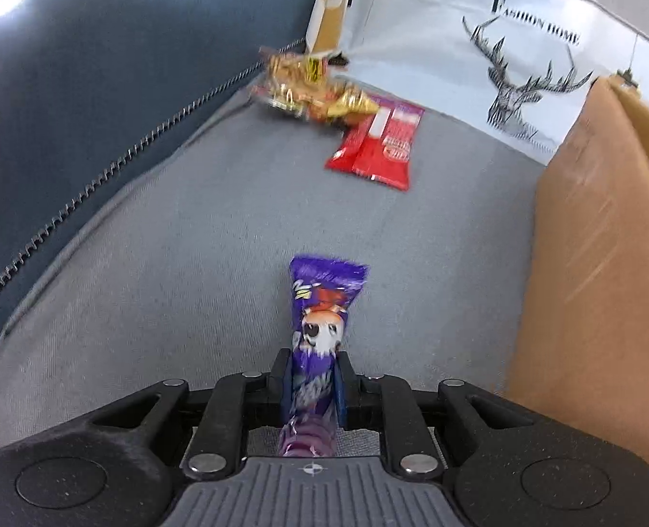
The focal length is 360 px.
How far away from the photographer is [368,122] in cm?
30.1

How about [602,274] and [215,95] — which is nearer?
[602,274]

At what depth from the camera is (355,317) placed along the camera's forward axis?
0.206 m

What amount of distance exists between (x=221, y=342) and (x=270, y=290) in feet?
0.141

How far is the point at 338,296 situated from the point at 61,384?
166 millimetres

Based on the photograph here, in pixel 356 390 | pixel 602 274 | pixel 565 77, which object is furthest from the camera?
pixel 565 77

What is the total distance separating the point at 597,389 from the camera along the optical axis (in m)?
0.094

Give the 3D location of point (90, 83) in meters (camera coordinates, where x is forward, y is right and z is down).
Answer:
(0.167, -0.144, -0.114)

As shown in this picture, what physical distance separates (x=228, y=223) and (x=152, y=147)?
0.092 m

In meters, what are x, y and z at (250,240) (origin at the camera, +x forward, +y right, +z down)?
(0.230, -0.048, -0.015)

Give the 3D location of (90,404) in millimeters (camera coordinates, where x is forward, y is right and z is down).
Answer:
(154, -127, 76)

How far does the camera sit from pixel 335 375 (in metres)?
0.118

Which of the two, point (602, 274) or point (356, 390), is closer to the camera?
point (356, 390)

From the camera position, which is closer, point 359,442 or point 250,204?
point 359,442

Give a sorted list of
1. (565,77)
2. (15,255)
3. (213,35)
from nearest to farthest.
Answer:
(15,255) < (213,35) < (565,77)

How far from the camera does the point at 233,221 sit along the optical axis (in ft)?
0.783

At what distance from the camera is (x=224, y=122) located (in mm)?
309

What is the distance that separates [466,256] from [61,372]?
274 mm

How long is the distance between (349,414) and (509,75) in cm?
47.0

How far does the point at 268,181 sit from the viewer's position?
26.6cm

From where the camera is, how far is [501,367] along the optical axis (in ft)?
0.633

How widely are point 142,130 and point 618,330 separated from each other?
11.76 inches

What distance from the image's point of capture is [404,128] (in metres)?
0.308
